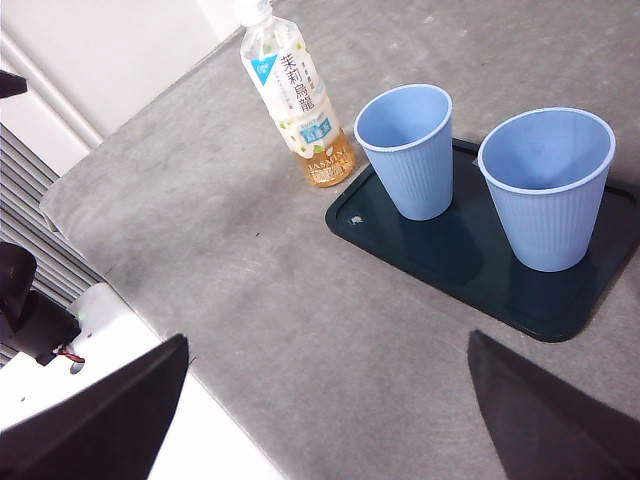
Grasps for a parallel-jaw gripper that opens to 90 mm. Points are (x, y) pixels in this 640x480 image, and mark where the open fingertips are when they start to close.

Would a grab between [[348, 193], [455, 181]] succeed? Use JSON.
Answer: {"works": false, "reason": "slips"}

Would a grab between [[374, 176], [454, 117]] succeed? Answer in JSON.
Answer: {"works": true}

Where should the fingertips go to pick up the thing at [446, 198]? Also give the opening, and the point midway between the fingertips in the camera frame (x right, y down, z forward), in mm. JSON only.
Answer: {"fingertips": [[359, 150], [460, 126]], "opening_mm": 90, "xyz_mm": [71, -89, 402]}

